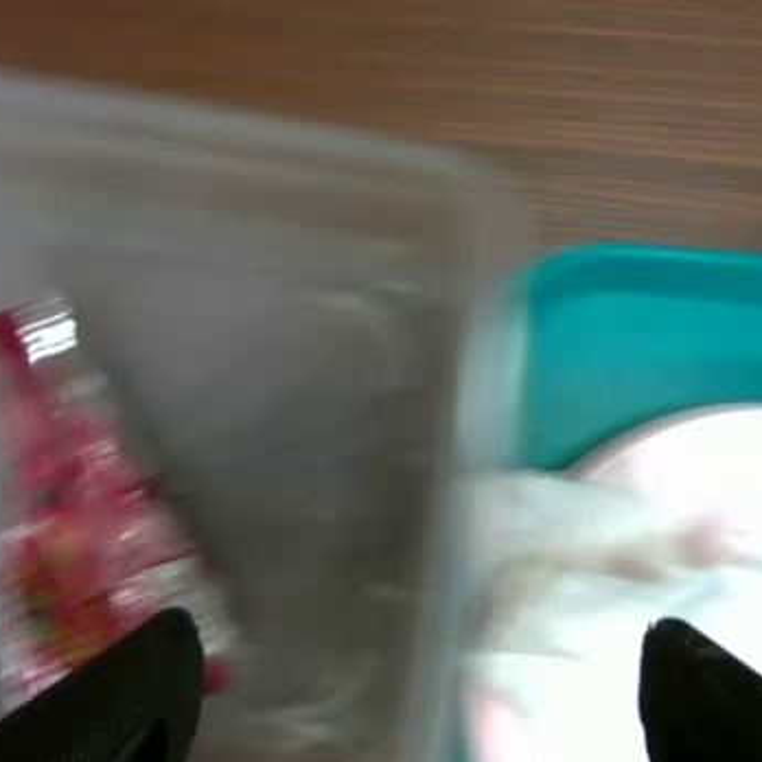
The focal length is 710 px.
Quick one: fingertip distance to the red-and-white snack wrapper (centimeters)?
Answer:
14.1cm
